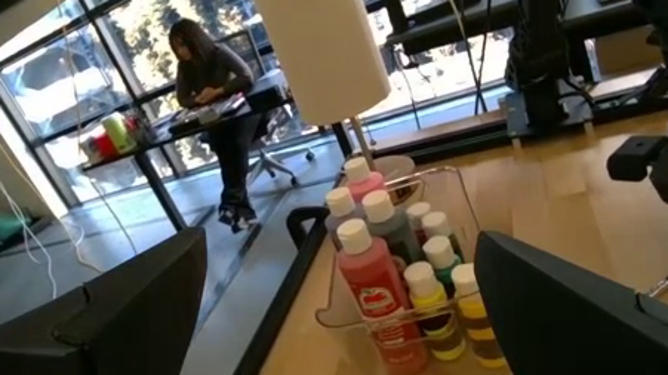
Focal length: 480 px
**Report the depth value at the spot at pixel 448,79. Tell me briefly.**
The spot at pixel 448,79 lies at roughly 3.28 meters from the camera.

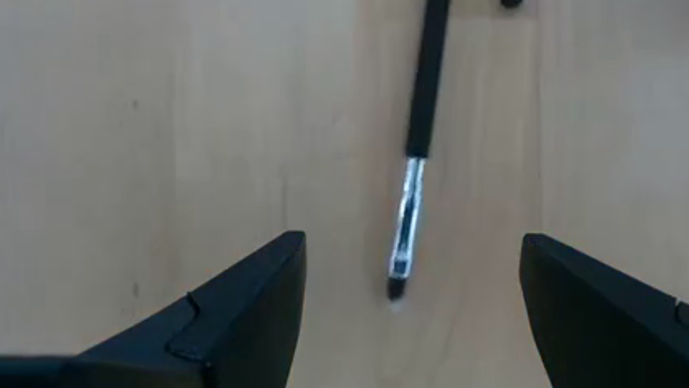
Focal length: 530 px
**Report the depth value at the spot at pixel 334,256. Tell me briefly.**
The spot at pixel 334,256 lies at roughly 0.14 meters from the camera.

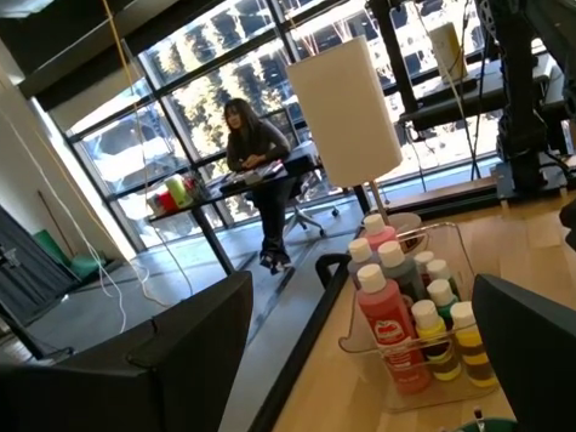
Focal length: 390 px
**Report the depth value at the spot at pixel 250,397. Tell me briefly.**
The spot at pixel 250,397 lies at roughly 1.92 meters from the camera.

